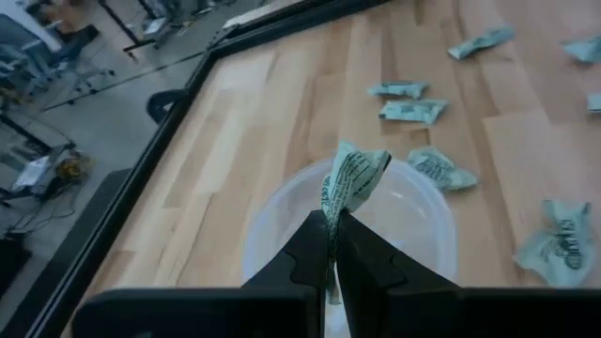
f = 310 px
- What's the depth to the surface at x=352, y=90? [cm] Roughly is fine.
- Roughly 36 cm
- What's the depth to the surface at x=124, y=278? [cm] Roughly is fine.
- Roughly 32 cm
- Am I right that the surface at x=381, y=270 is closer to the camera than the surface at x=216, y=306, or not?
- No
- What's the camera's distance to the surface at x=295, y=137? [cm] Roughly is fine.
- Roughly 35 cm
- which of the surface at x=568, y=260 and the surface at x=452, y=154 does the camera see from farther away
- The surface at x=452, y=154
